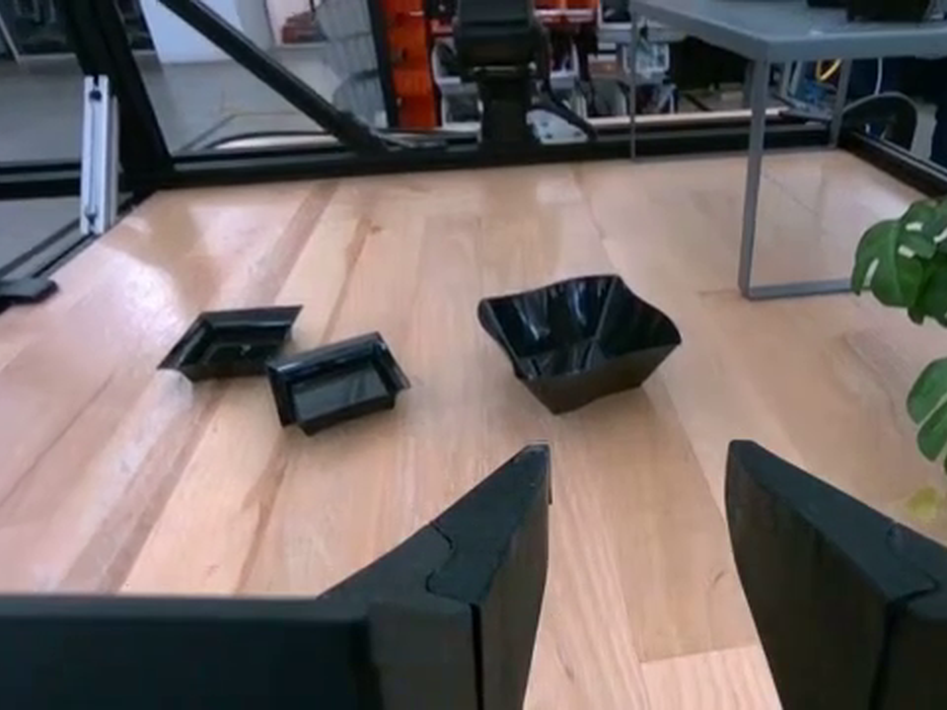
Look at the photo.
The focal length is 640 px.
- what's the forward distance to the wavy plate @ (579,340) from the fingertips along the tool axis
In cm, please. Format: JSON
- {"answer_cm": 25.2}
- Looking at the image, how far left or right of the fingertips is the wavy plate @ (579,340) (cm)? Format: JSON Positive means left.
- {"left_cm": 0.4}
